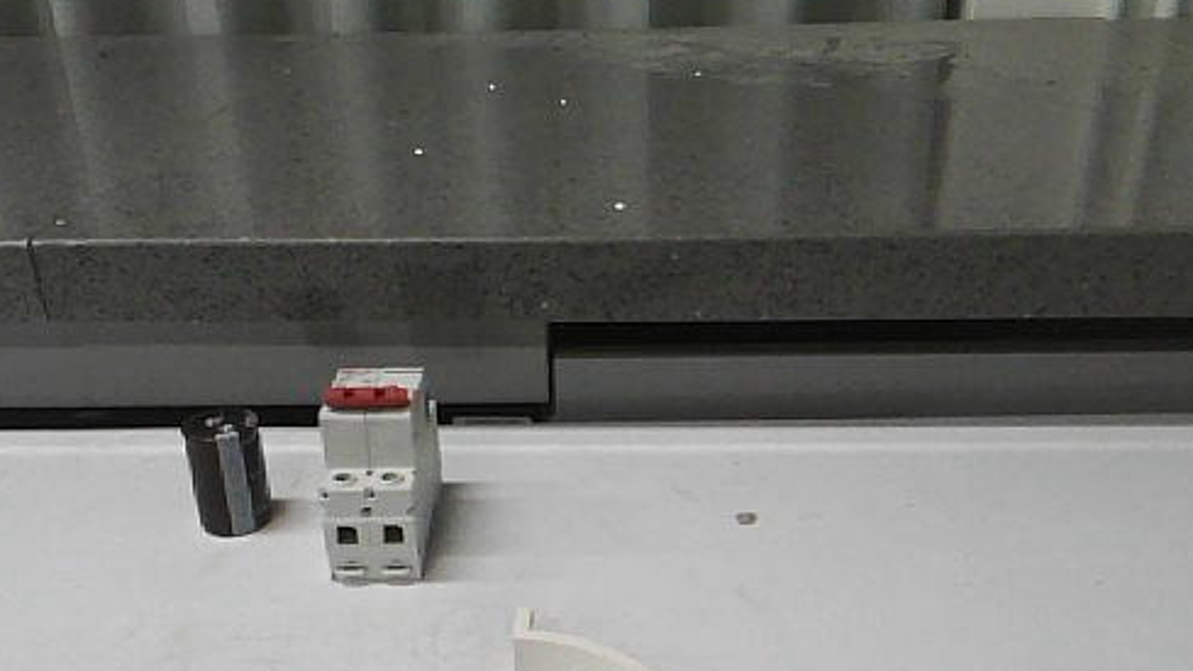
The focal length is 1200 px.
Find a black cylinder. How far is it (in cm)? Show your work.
Pixel: (225, 452)
Edges: (217, 411), (238, 534)
Size in the image = √((238 - 217)² + (534 - 411)²) = 125 px
True size ≈ 5.1 cm
Distance from the camera = focal length · true size / size in the image = 1200 · 5.1 / 125 = 49.0 cm
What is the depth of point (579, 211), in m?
0.57
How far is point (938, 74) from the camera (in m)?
0.84
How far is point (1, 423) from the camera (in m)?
0.60
